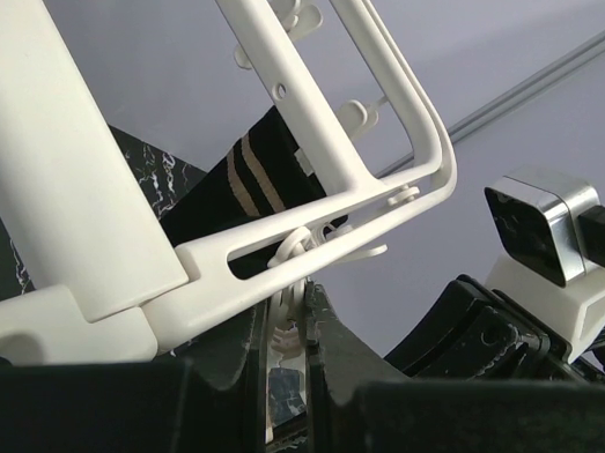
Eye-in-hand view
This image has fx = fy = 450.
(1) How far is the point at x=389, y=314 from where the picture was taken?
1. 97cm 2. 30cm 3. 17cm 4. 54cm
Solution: 1
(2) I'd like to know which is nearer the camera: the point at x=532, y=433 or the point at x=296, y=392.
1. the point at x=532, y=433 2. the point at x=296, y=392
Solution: 1
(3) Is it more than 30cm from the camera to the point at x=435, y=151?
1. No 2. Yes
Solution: 1
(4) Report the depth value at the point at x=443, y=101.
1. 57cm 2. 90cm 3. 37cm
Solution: 2
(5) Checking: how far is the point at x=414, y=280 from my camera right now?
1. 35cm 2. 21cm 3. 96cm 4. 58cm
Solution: 3
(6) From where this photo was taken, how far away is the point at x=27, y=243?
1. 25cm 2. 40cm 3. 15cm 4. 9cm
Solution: 4
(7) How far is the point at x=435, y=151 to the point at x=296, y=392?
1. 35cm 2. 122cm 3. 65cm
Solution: 3
